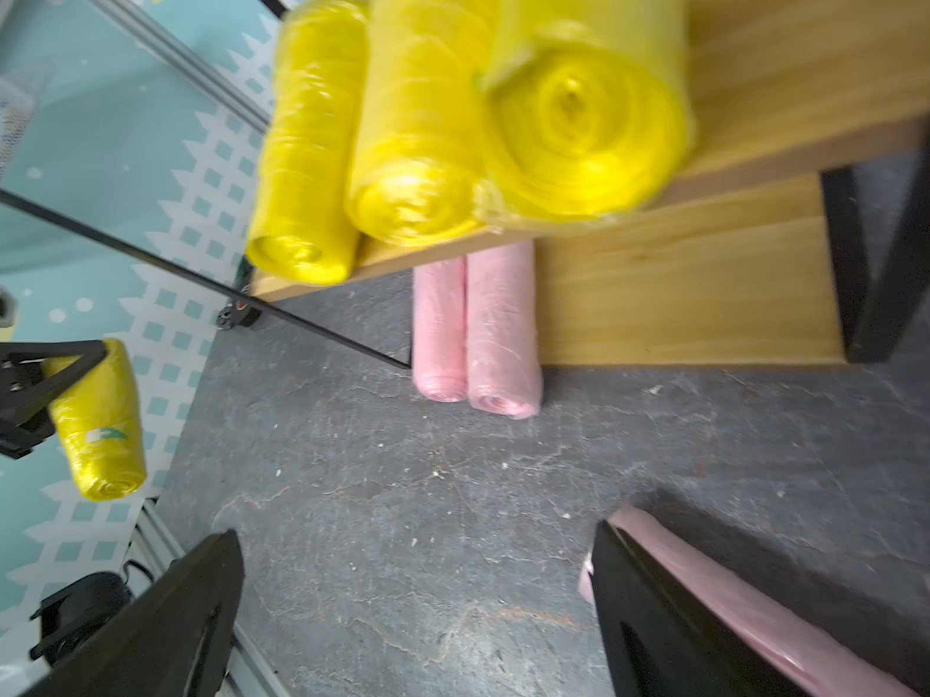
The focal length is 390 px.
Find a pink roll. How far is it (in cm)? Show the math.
Location: (503, 362)
Edges: (466, 333), (535, 329)
Size in pixels = √((535 - 466)² + (333 - 329)²) = 69 px
Physical size ≈ 4.8 cm
Distance from the camera = focal length × physical size / size in pixels = 390 × 4.8 / 69 = 27.1 cm
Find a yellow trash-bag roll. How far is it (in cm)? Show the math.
Location: (96, 411)
Edges: (86, 375), (123, 497)
Size in pixels = √((123 - 86)² + (497 - 375)²) = 127 px
Physical size ≈ 10.4 cm
Distance from the camera = focal length × physical size / size in pixels = 390 × 10.4 / 127 = 31.9 cm
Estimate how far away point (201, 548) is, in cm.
8.5
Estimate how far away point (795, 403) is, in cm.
20.9
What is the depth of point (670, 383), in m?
0.25
